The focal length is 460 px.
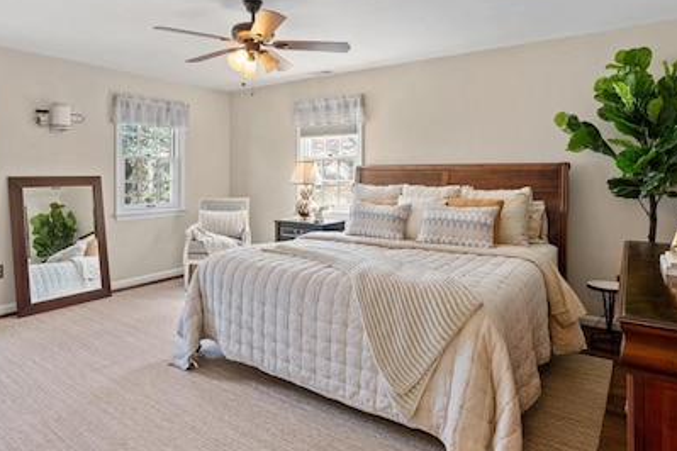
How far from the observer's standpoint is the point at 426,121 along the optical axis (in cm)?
471

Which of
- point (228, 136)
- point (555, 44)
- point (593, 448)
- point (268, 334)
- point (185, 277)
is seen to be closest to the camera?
point (593, 448)

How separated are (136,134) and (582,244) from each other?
15.3 ft

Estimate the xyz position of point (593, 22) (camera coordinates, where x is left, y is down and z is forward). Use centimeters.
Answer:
(-198, -160, 361)

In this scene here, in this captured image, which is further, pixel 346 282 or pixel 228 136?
pixel 228 136

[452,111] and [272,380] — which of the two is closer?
[272,380]

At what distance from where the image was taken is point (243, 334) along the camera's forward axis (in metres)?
2.94

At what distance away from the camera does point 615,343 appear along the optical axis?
3.70m

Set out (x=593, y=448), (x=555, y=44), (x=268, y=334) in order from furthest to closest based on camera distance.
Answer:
(x=555, y=44)
(x=268, y=334)
(x=593, y=448)

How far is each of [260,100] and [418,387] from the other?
4602mm

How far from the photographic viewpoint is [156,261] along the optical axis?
17.9 feet

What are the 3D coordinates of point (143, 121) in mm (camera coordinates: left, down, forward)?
(2245, -1203, 5051)

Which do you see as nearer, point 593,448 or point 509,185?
point 593,448

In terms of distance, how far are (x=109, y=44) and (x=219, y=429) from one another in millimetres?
3385

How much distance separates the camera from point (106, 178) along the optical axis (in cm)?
485

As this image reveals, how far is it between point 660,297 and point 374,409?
140 cm

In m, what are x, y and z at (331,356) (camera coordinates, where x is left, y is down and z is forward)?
(0.05, 0.68, 2.55)

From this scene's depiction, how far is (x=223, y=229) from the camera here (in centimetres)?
530

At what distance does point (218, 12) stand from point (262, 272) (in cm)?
188

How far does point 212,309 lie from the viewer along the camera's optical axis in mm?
3108

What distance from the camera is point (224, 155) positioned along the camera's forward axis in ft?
20.6

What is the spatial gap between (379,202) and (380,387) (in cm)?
221

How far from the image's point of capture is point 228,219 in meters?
5.32
